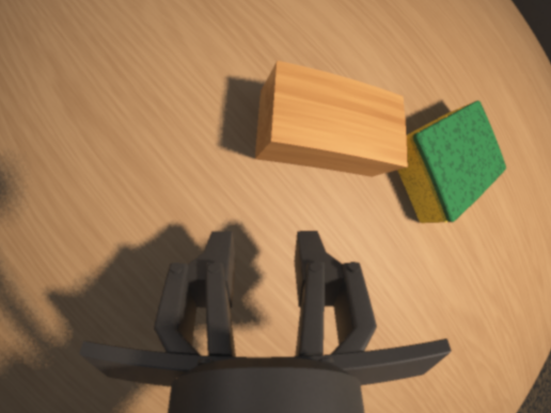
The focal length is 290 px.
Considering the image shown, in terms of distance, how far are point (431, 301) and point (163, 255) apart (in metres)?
0.20

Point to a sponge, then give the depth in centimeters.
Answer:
(451, 163), 17.2 centimeters

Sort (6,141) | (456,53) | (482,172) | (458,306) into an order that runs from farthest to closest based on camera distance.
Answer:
(456,53) → (458,306) → (482,172) → (6,141)

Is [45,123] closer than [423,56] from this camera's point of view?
Yes

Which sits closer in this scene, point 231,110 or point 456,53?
point 231,110

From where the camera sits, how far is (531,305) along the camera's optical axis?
25.5cm

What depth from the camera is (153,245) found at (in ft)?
0.50

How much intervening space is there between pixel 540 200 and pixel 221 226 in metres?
0.39

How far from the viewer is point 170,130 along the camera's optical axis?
0.520 feet

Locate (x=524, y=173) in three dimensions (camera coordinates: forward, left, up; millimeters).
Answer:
(261, -299, 43)

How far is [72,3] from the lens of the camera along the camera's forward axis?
5.61 inches

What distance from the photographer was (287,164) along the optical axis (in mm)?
176

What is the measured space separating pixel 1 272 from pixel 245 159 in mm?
172

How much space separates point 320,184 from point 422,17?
0.22 meters

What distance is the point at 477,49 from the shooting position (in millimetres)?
256

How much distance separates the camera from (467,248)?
0.22 m

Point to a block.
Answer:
(330, 123)

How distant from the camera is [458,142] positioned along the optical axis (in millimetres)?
177

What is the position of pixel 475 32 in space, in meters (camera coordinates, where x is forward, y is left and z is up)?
(0.261, -0.250, 0.219)
